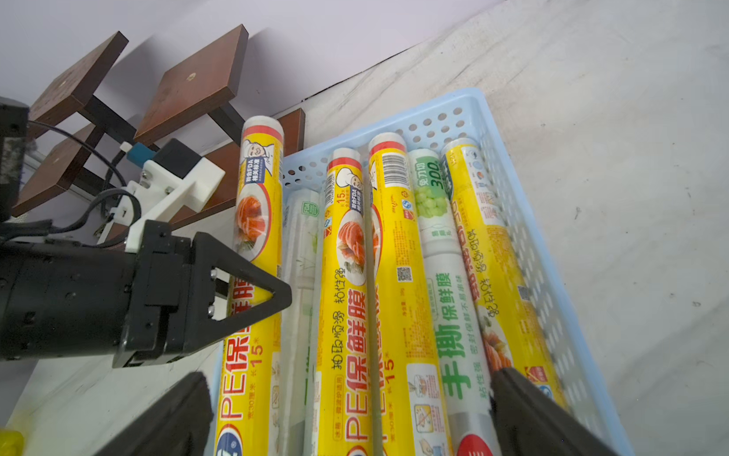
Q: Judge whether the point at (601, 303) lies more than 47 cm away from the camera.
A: No.
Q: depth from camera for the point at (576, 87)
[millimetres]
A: 335 mm or so.
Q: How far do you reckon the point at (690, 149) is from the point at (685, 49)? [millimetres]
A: The distance is about 121 mm.
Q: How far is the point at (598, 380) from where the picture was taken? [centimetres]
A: I'd estimate 15.3 cm.
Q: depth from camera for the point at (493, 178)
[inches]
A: 10.8 in from the camera.
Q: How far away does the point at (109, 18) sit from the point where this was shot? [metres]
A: I'd say 0.420 m.
